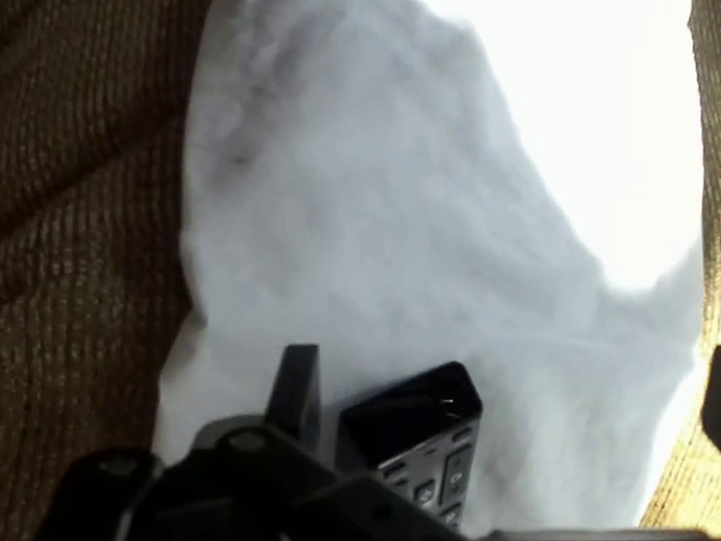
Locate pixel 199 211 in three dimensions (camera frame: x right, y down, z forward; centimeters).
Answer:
(-4.4, -1.6, 19.9)

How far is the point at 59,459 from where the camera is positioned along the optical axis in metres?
0.192

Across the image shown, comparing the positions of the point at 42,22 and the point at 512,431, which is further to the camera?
the point at 42,22

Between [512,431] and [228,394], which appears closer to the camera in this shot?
[228,394]

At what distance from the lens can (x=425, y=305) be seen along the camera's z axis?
0.212m

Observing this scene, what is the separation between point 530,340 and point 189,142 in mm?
120

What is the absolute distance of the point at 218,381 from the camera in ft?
0.633

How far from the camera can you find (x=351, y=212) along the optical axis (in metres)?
0.208

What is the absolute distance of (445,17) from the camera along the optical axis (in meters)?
0.238

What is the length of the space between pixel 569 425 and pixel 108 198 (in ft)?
0.535

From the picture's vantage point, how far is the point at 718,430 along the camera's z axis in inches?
5.98

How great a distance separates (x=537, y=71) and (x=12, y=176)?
177 millimetres

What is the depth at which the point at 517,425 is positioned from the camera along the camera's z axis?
22.7cm

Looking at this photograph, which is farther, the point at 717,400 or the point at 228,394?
the point at 228,394

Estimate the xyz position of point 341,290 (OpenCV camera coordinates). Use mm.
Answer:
(-5, 6, 203)

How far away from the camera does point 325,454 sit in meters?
0.202

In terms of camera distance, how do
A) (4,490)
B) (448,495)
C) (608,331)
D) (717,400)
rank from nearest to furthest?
(717,400) → (4,490) → (448,495) → (608,331)

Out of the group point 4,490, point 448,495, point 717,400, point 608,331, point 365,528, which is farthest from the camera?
point 608,331

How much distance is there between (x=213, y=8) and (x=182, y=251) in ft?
0.304

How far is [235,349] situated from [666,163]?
169 millimetres

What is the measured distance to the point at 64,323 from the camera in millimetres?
194

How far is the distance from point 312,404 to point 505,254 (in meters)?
0.103

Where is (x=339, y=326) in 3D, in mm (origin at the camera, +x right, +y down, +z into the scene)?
(-6, 16, 202)
